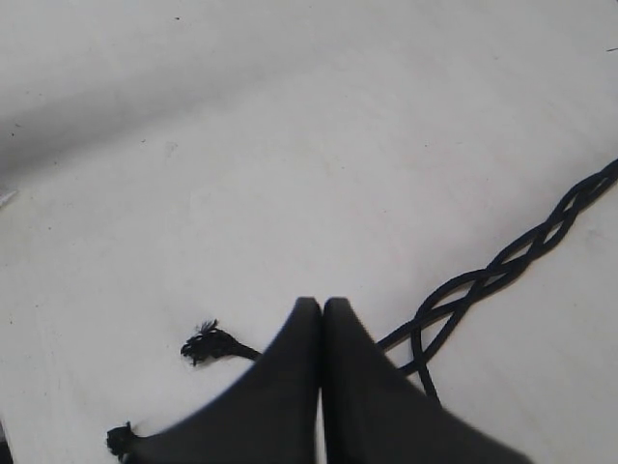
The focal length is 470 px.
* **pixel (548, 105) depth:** 18 in
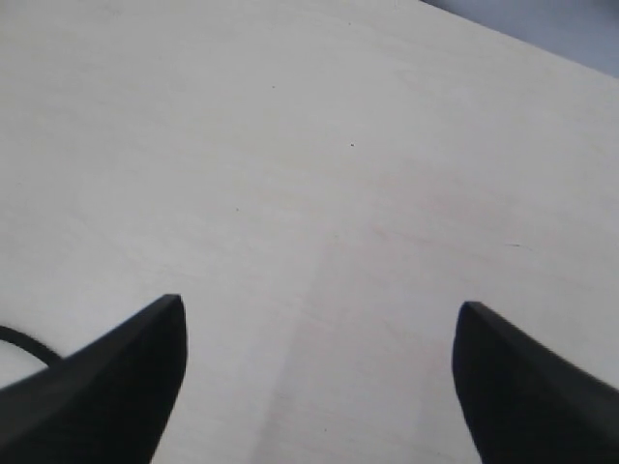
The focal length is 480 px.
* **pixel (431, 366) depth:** 11 in
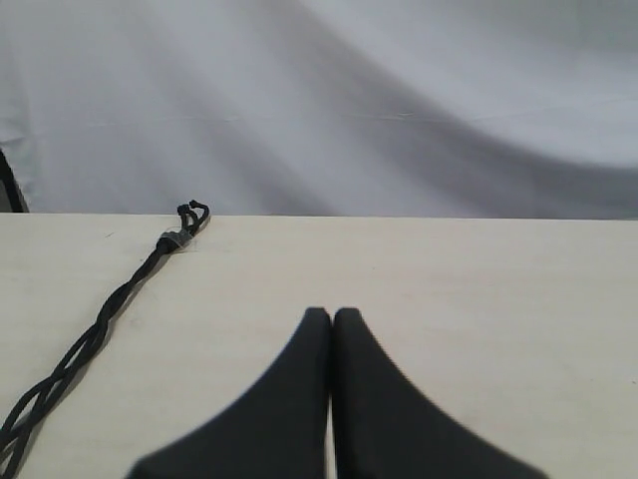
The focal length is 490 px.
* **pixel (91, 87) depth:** 39 in
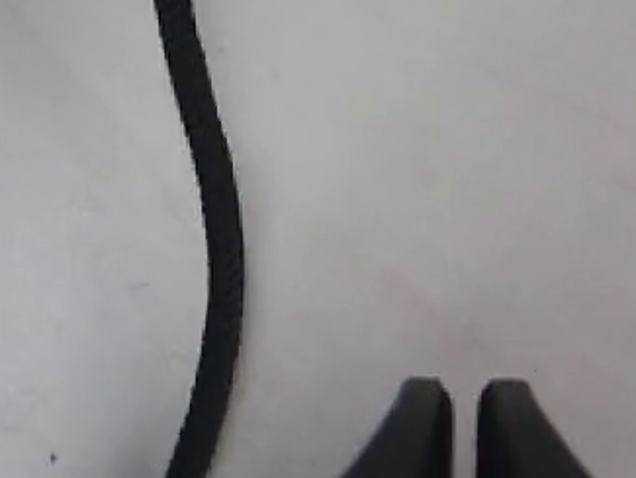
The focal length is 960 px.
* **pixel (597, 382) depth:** 7 in
